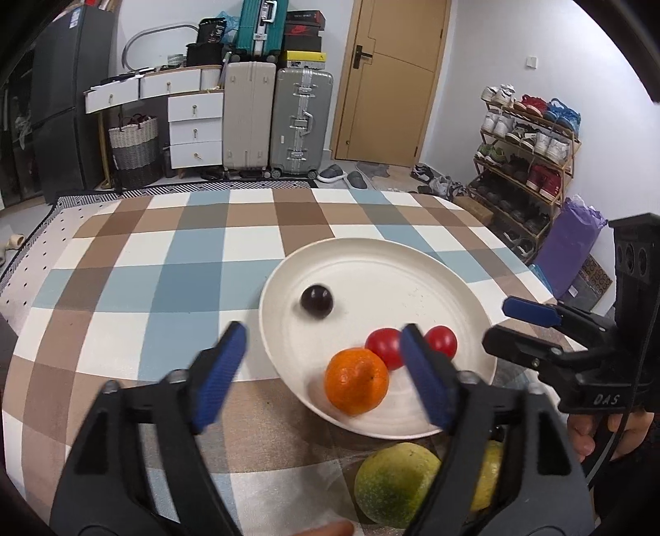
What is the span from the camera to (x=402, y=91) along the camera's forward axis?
208.3 cm

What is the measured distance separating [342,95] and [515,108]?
151.7 cm

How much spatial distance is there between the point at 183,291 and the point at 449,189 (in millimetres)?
2225

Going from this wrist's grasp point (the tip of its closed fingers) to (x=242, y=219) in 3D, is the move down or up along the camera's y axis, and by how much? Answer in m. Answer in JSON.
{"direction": "up", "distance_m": 0.093}

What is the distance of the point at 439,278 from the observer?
10.97 inches

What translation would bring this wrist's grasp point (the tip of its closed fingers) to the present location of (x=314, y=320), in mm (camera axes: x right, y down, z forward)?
(-8, 22, 98)

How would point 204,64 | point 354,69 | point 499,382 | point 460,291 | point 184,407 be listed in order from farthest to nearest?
point 354,69
point 204,64
point 460,291
point 499,382
point 184,407

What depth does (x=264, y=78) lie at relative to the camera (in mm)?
1306

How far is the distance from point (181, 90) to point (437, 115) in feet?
8.15

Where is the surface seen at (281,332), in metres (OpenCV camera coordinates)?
(-0.035, 0.062, 0.206)

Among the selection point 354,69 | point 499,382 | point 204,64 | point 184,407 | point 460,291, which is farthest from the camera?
point 354,69

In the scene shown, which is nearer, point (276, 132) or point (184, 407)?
point (184, 407)

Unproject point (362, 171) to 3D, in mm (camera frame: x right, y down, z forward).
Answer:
(354, -779, 2160)

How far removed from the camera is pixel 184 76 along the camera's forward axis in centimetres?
114.3

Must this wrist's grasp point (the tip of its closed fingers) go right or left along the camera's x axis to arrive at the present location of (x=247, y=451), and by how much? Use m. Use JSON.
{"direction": "left", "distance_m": 0.051}

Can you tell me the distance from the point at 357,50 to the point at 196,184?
1.86 m

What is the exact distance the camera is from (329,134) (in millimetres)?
2196

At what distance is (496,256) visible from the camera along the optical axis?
0.39 metres

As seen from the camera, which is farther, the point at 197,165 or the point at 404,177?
the point at 404,177

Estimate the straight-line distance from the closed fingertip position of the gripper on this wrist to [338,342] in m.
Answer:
0.09

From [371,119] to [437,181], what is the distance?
88.2cm

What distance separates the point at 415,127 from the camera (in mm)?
2349

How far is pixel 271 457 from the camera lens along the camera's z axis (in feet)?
0.43

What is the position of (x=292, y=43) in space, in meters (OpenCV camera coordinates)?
(-0.218, -1.518, 1.302)

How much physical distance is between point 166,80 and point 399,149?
2.30 meters

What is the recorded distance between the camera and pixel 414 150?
2.52 m

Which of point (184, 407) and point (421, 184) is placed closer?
point (184, 407)
